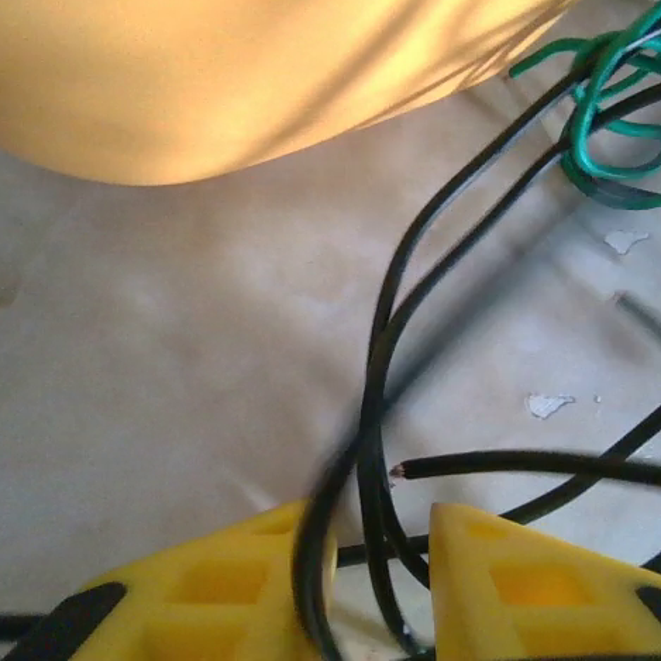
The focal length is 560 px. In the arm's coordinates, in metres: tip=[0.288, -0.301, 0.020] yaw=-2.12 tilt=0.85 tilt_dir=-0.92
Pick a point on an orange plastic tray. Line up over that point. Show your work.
Orange plastic tray: pixel (214, 69)
Where the gripper would land: (364, 528)
Error right in the image ≈ -0.036 m
Error up in the image ≈ 0.054 m
Image right, in the arm's axes = (cos(yaw), sin(yaw)) = (cos(-2.12), sin(-2.12)) = (-0.522, -0.853)
Image up, in the arm's axes = (-sin(yaw), cos(yaw)) = (0.853, -0.522)
Move = error right * image right + error up * image up = -0.036 * (-0.522, -0.853) + 0.054 * (0.853, -0.522) = (0.065, 0.003) m
Target = tip + move = (0.288, -0.301) + (0.065, 0.003) = (0.353, -0.298) m
Distance to move = sqrt(0.065^2 + 0.003^2) = 0.065 m
Lined up already (within 0.02 m)? 0.065 >= 0.02, so no
